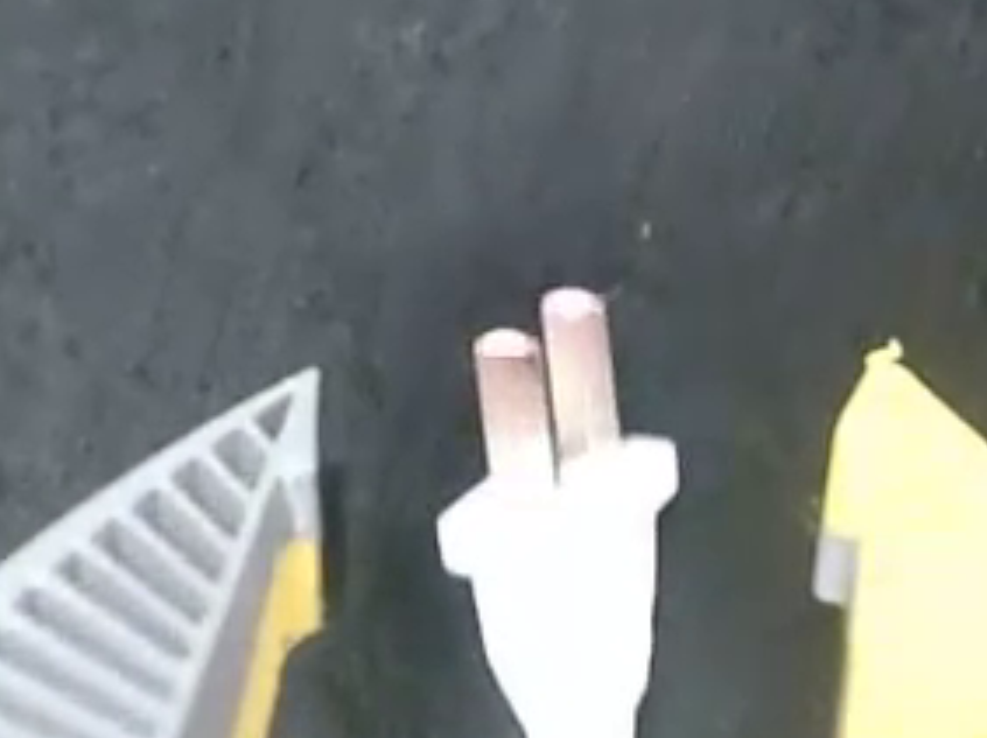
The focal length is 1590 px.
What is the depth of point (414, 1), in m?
0.148
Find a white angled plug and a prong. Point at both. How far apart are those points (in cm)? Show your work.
White angled plug: at (551, 543), depth ≈ 14.1 cm
Prong: at (505, 355), depth ≈ 14.5 cm
Gap across the image ≈ 1.7 cm
Depth gap = 14.5 - 14.1 = 0.4 cm
Distance = sqrt(gap across the image^2 + depth gap^2) = sqrt(1.7^2 + 0.4^2) = 1.7 cm
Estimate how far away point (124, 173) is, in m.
0.147
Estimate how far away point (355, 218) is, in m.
0.148
